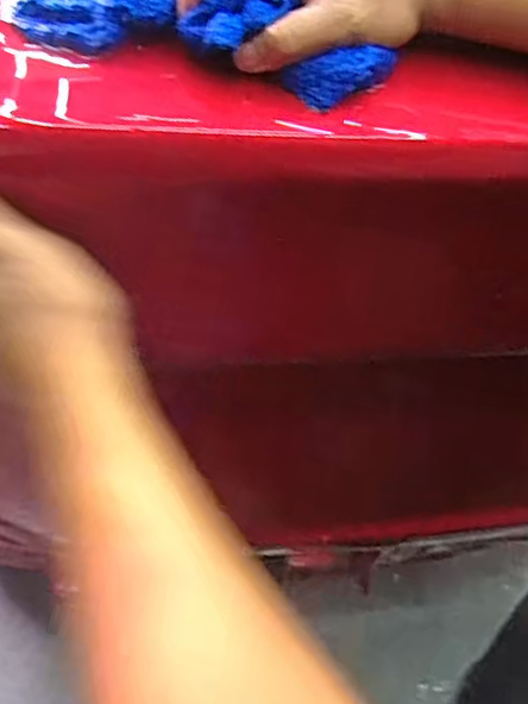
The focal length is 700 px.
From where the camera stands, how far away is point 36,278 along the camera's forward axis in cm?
33.6

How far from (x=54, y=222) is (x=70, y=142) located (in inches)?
2.16

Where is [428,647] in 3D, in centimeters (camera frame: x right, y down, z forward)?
(26.7, 45.4, 136.4)

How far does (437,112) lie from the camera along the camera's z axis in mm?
397

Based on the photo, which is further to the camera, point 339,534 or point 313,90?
point 339,534

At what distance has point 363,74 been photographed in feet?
1.115

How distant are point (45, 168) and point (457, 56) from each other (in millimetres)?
242

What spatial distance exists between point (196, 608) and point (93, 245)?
19.3 centimetres

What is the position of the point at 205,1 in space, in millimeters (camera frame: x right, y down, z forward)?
(-31, -187, 337)

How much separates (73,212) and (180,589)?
0.193 meters

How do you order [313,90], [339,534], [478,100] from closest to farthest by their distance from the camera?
[313,90], [478,100], [339,534]

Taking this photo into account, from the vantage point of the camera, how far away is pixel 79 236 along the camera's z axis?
38.6 cm

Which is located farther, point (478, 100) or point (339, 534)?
point (339, 534)

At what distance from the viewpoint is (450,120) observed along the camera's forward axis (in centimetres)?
39.7

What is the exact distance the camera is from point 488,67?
1.261 feet

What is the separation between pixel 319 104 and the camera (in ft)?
1.137

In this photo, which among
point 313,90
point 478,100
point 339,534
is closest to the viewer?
point 313,90

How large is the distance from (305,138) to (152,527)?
0.629 ft

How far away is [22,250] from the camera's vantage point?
33.4 centimetres

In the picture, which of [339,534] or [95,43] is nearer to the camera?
[95,43]

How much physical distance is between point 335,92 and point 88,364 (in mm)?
183

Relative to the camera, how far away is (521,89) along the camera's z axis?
1.270 feet

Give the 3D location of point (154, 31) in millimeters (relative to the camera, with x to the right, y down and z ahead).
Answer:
(-60, -176, 348)
